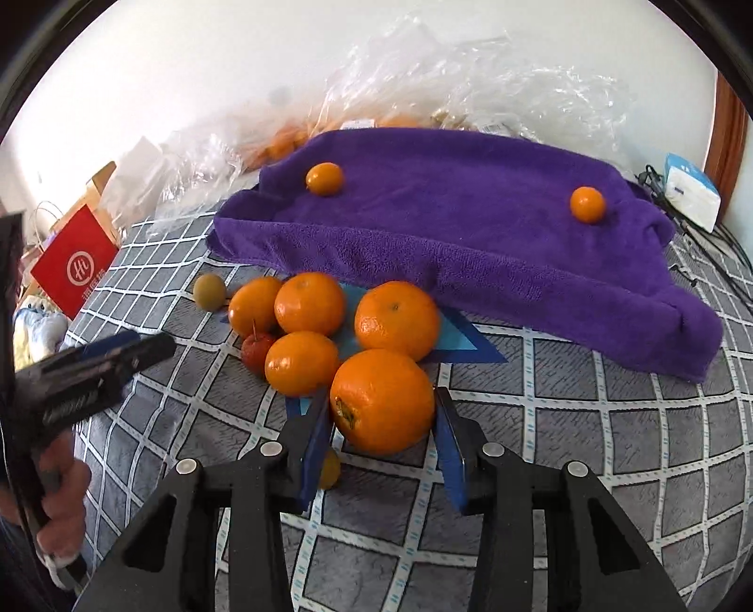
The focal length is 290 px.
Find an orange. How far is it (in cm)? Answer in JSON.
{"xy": [380, 394], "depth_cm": 9.2}
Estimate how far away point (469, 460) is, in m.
0.071
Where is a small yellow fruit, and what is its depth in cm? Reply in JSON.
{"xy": [210, 292], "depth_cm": 17.4}
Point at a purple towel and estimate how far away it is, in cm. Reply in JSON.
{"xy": [464, 215], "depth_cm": 20.1}
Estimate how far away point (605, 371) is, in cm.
11.8
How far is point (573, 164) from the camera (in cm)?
20.8
